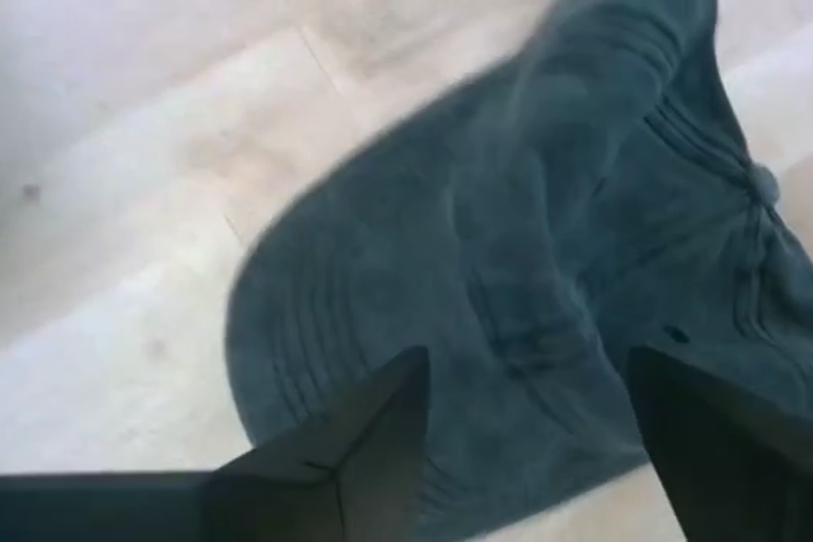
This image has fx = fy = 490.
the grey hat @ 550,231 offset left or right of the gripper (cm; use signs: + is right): 1.5
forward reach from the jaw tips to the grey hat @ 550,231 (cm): 7.1
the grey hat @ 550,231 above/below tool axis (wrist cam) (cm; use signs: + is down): -1.1
